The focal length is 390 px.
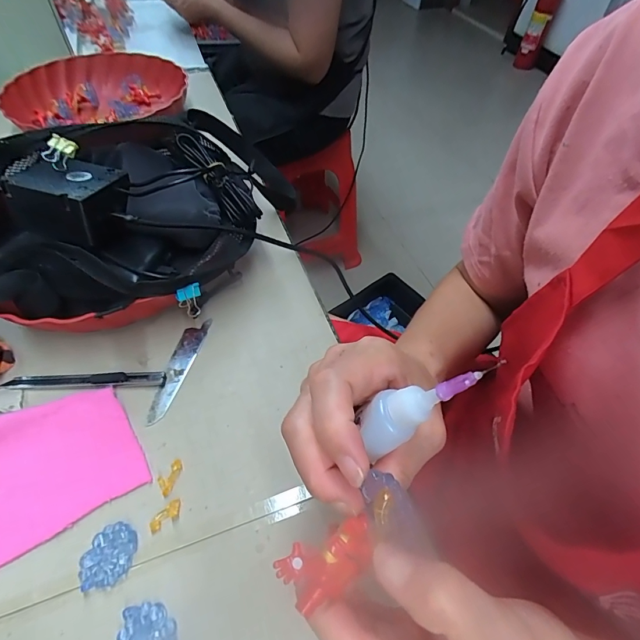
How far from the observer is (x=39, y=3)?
0.578 metres

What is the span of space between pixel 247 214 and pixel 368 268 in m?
1.392

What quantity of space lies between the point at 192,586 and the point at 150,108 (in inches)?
24.89

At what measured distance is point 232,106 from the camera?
84.7 cm

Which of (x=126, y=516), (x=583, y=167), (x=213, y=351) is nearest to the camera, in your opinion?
(x=583, y=167)

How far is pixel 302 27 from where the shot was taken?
3.156ft

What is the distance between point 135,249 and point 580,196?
356mm

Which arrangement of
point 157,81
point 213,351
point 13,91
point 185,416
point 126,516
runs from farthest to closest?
point 157,81
point 13,91
point 213,351
point 185,416
point 126,516

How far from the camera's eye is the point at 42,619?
9.14 inches

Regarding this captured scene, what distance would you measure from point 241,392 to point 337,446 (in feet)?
0.618

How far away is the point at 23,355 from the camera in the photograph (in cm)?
33.8

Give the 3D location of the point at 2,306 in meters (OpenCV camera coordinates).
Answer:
(-0.248, -0.010, 0.303)

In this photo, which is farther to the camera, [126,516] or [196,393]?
[196,393]

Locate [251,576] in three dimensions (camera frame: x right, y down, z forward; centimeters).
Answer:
(-4.4, 16.5, 25.0)

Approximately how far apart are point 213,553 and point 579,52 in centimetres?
37.7

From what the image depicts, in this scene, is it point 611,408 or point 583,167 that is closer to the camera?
point 611,408

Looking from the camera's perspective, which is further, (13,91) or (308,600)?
(13,91)

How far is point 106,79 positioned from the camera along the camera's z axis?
2.048ft

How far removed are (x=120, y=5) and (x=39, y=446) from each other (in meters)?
0.997

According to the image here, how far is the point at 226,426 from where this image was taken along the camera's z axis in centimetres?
31.0

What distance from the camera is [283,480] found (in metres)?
0.283

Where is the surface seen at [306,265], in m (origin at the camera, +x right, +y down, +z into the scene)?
(-0.042, -0.177, 1.254)

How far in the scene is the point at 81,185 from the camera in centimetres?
33.7
